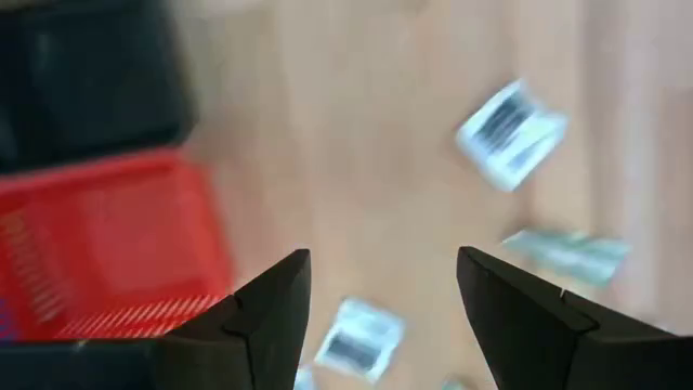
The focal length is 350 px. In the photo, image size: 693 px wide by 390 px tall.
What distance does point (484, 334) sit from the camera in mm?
88

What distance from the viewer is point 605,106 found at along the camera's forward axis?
223 millimetres

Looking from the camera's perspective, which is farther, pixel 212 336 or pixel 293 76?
pixel 293 76

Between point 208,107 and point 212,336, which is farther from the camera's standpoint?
point 208,107

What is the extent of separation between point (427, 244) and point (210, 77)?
179 millimetres

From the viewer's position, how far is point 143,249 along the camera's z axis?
0.796 ft

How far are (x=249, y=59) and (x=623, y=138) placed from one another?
0.25m

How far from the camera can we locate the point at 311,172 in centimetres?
23.3

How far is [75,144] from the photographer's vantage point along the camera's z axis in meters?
0.23

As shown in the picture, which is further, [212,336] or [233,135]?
[233,135]

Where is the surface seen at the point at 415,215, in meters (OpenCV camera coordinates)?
(0.045, 0.011, 0.239)

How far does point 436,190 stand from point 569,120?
0.312 feet

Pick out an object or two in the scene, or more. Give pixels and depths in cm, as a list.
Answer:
- white packet (509, 133): 22.3 cm
- strip (565, 255): 24.1 cm
- red tray (99, 249): 24.2 cm

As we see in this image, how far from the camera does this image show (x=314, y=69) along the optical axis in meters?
0.22

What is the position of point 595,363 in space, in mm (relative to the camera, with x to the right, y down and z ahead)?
(38, 25, 53)

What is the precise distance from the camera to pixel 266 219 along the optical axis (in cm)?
24.0

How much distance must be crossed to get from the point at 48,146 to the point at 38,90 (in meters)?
0.04

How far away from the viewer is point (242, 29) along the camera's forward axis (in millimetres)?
214
